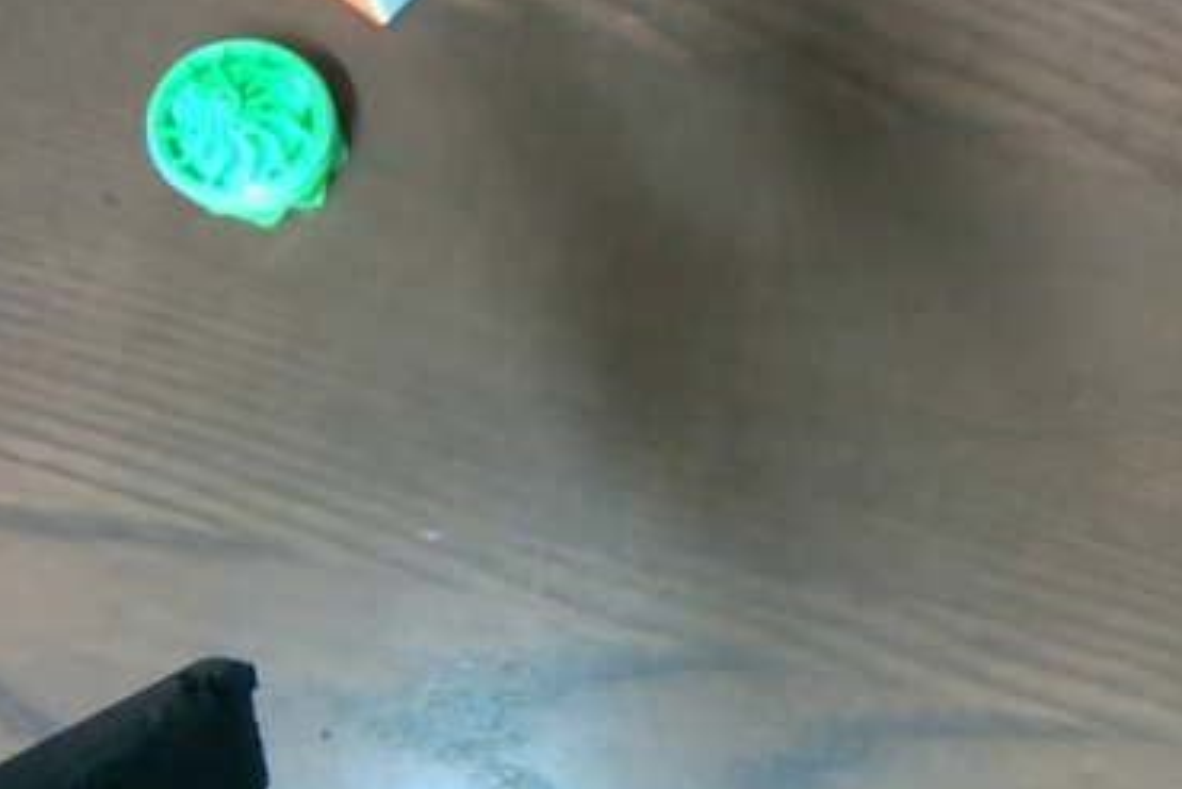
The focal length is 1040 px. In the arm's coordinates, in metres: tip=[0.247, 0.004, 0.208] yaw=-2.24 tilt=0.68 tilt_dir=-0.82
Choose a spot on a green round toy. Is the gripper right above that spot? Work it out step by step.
Green round toy: at (241, 116)
Spot straight below the gripper: (649, 625)
Error right in the image ≈ -0.122 m
Error up in the image ≈ 0.143 m
Image right, in the arm's axes = (cos(yaw), sin(yaw)) = (cos(-2.24), sin(-2.24)) = (-0.620, -0.784)
Image up, in the arm's axes = (-sin(yaw), cos(yaw)) = (0.784, -0.620)
Move = error right × image right + error up × image up = -0.122 × (-0.620, -0.784) + 0.143 × (0.784, -0.620) = (0.188, 0.007) m
Goal = tip + move = (0.247, 0.004) + (0.188, 0.007) = (0.435, 0.011) m
Distance to move = √(0.188² + 0.007²) = 0.188 m
Lined up (within 0.02 m)? 0.188 ≥ 0.02, so no
